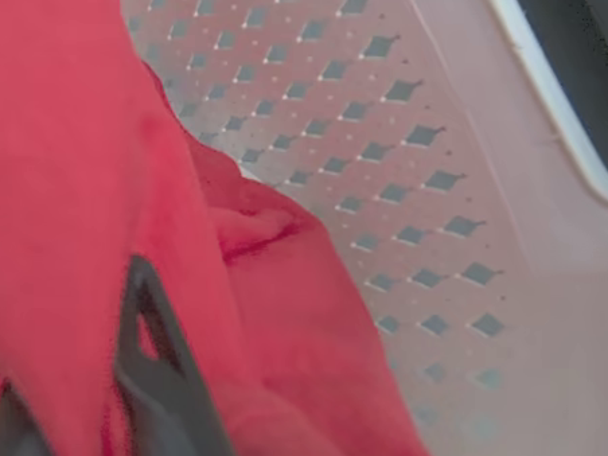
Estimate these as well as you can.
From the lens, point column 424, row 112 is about 17.3 cm away.
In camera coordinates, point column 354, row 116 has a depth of 18.7 cm.
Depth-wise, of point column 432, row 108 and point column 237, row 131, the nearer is point column 432, row 108.
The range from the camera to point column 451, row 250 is 18.0 cm.
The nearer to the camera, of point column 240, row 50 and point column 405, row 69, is point column 405, row 69.
